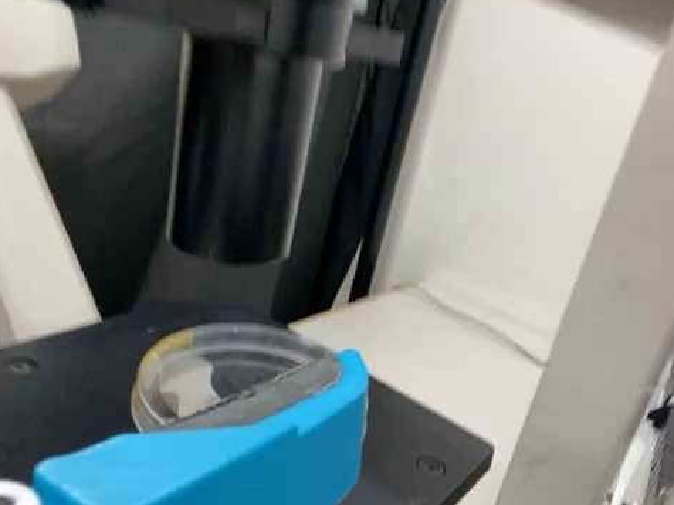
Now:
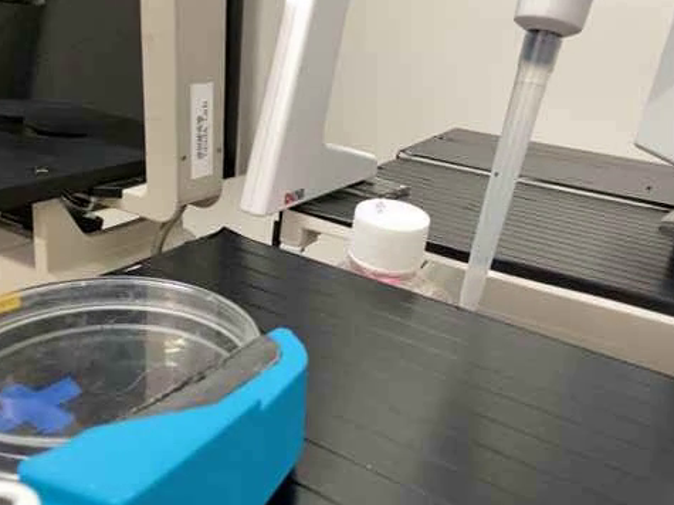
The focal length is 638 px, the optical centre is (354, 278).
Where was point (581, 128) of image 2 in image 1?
out of view
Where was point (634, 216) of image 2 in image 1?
out of view
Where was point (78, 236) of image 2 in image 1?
out of view
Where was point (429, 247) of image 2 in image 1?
out of view
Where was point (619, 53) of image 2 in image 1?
out of view
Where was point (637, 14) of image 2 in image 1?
out of view
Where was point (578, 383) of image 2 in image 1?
out of view
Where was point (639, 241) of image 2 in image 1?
out of view
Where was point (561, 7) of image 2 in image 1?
out of view
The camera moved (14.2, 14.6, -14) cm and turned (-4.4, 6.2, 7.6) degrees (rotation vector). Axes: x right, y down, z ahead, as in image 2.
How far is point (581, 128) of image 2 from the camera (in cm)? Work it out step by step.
Match in image 1: out of view, so can't triangulate
Depth by eye: about 99.7 cm
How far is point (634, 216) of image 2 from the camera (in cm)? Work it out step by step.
Match in image 1: out of view, so can't triangulate
Depth by eye: about 49.8 cm
